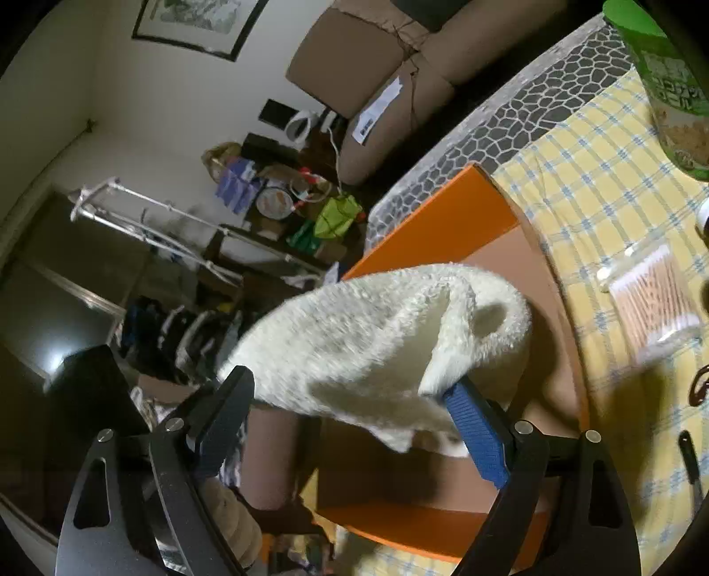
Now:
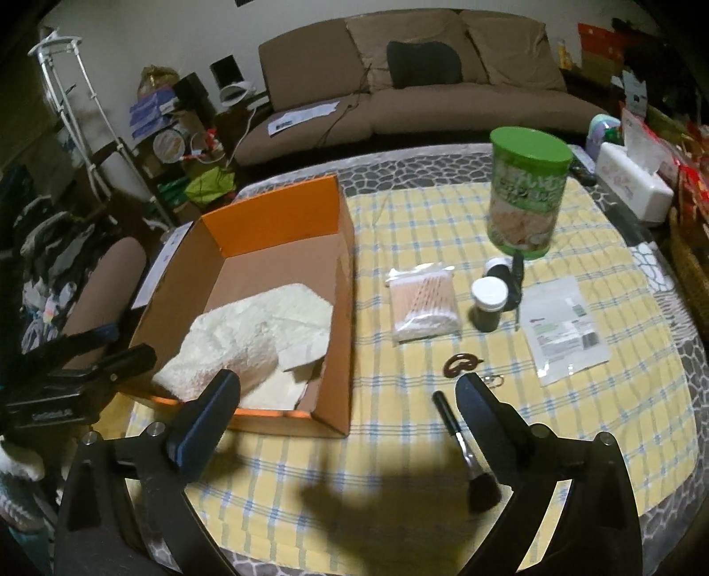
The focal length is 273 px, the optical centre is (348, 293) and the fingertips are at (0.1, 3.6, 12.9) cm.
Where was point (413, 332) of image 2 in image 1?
[656, 358]
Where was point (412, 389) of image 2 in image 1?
[659, 436]
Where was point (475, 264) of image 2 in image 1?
[682, 212]
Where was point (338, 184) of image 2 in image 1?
[482, 172]
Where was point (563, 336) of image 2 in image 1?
out of view
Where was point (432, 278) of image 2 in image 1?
[657, 266]
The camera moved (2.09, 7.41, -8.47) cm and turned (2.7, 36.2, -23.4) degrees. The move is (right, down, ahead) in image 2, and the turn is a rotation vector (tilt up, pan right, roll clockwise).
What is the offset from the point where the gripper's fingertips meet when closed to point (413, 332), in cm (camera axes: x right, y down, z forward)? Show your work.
In image 1: (656, 358)
Lens distortion: too large to triangulate
Depth ≈ 26.1 cm
Right of the camera ≈ 6.4 cm
Down from the camera ≈ 3.8 cm
Offset = (right, down, depth) - fingertips = (6.4, 3.8, 26.1) - (0.1, 3.6, 12.9) = (6.3, 0.2, 13.2) cm
Between the fingers? no
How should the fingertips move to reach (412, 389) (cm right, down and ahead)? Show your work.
In image 1: (659, 436)
Lens distortion: too large to triangulate
Depth ≈ 23.9 cm
Right of the camera ≈ 6.0 cm
Down from the camera ≈ 8.9 cm
Offset = (right, down, depth) - fingertips = (6.0, 8.9, 23.9) - (0.1, 3.6, 12.9) = (5.9, 5.3, 11.0) cm
Between the fingers? no
